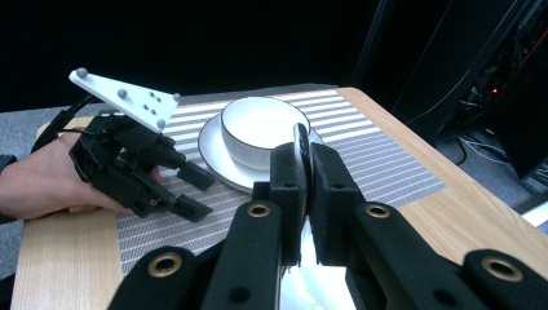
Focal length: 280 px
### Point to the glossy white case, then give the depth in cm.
I don't see the glossy white case anywhere in the frame.

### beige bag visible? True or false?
False

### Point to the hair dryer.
I can't find the hair dryer in this picture.

